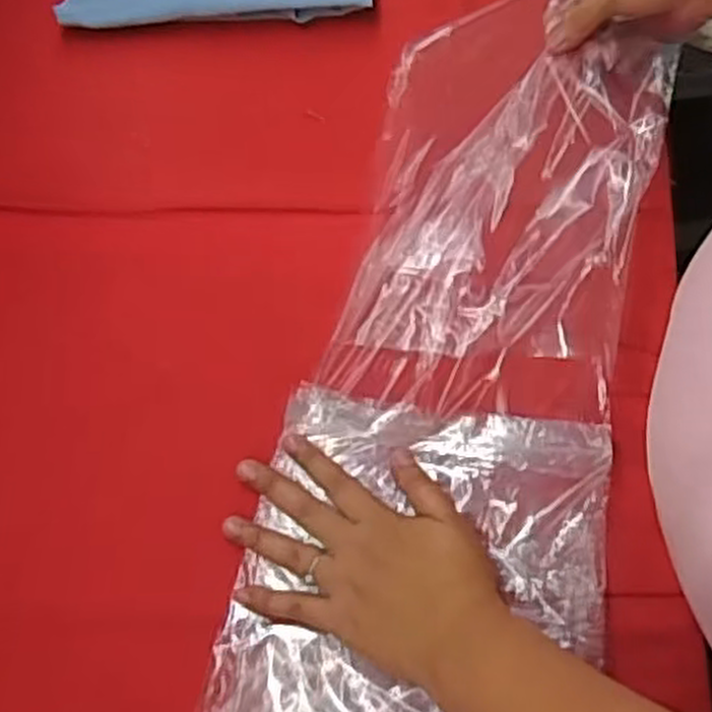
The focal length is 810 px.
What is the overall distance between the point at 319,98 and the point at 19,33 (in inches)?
10.45

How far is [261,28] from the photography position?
67.5 centimetres

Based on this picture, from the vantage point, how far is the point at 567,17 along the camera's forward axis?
0.588 m

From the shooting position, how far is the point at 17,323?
0.654 m

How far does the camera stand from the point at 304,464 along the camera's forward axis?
22.86 inches

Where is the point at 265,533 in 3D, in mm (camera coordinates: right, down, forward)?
(-54, 113, 569)

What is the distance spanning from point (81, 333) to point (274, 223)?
0.165 meters

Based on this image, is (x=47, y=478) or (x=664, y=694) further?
(x=47, y=478)

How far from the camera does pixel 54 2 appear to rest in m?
0.706

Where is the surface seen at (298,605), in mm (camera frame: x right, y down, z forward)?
(-31, 156, 557)

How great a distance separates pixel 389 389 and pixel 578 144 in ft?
0.761

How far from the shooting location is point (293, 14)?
0.663 meters

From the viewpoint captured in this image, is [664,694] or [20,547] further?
[20,547]

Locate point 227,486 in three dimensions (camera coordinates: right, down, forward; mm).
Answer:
(-85, 87, 609)

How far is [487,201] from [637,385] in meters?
0.175

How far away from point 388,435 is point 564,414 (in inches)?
4.87

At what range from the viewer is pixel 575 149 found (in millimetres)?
583

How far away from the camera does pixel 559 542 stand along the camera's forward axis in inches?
20.93

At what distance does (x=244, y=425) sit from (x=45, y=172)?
26.0cm

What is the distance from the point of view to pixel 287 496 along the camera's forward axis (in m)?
0.571
